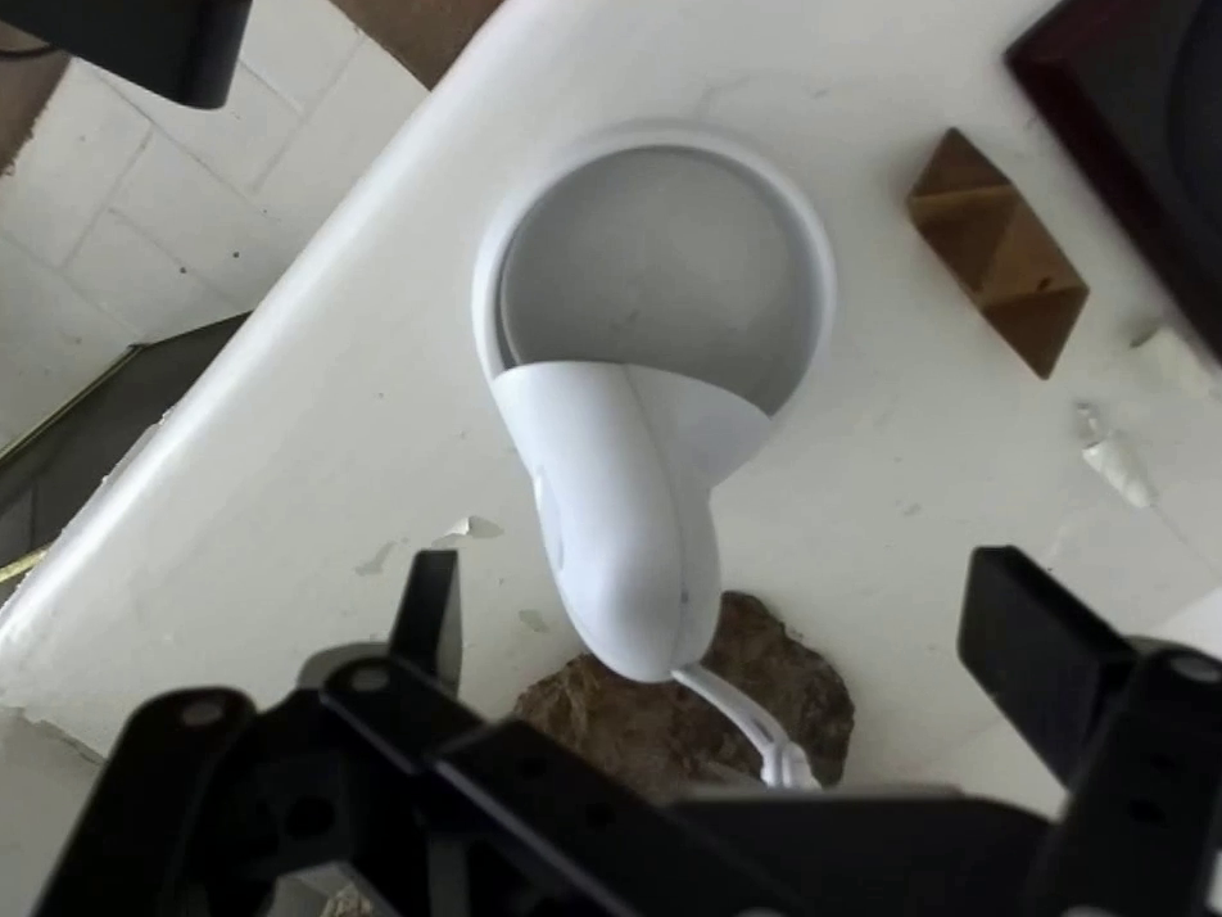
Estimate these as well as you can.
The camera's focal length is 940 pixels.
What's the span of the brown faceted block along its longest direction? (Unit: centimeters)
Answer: roughly 5.9 centimetres
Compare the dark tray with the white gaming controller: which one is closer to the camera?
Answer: the white gaming controller
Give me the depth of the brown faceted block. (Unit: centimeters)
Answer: roughly 23.1 centimetres
